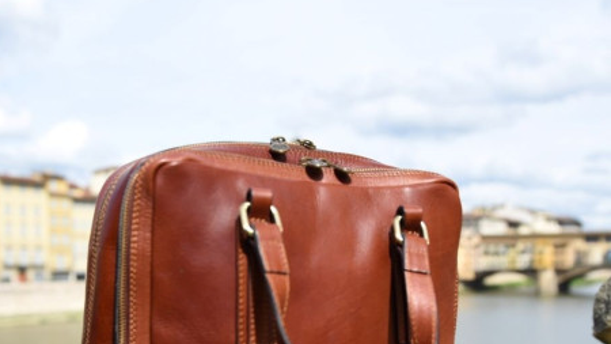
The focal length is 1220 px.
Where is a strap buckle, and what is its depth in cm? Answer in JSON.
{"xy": [250, 227], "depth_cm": 88.8}
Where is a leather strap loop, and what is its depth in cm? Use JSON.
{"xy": [414, 306], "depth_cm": 95.0}
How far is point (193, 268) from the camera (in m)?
0.888
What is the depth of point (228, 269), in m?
0.894
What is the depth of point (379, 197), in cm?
96.1
